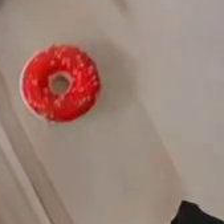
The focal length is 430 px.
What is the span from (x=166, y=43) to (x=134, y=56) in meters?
0.022

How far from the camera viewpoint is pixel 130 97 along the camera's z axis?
0.979 feet

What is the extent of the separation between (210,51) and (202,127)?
0.167 ft

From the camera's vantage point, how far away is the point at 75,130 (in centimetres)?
29.2

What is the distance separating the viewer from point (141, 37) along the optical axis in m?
0.302

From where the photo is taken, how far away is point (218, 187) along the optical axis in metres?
0.303

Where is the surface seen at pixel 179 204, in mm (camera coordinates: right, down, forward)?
(43, 62, 298)

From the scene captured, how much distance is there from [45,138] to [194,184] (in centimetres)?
10.3

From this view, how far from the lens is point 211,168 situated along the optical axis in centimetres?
30.3

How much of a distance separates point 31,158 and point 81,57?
76mm

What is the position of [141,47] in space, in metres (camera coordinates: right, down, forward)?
(0.017, -0.043, 0.302)

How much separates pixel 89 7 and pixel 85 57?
50mm

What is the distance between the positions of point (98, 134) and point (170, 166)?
5.2cm

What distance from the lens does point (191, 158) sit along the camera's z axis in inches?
11.87

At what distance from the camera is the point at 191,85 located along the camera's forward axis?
0.305 m

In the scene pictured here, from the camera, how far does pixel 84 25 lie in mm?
297

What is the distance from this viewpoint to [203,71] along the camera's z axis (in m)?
0.306

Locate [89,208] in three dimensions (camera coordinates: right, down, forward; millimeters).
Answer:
(-16, 65, 290)
